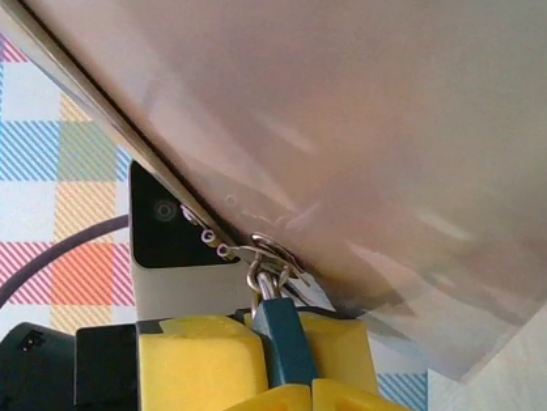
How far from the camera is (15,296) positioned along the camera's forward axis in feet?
2.39

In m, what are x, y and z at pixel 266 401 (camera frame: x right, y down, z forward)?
(-0.001, 0.031, 0.081)

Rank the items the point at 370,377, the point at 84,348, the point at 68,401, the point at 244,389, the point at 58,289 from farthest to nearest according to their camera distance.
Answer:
the point at 58,289 → the point at 68,401 → the point at 84,348 → the point at 370,377 → the point at 244,389

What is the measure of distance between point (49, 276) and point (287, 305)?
697mm

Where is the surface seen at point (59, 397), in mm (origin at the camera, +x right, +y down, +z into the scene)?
(-93, 83, 227)

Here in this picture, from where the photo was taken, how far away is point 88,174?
0.75 meters

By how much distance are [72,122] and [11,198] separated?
139 mm

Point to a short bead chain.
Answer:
(210, 236)

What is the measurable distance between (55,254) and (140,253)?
107 millimetres

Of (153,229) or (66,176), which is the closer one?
(153,229)

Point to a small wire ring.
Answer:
[254,274]

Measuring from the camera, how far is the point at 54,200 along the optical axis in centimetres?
74.8

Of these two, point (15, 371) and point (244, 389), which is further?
point (15, 371)

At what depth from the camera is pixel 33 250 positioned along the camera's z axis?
2.440 feet

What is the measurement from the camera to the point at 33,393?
226 millimetres

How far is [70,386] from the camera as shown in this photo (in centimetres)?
23.0

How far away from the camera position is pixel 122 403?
6.54 inches

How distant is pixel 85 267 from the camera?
728mm

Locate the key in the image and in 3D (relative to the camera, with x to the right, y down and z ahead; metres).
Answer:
(282, 337), at (0.002, 0.027, 0.106)

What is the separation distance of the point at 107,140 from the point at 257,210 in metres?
0.68
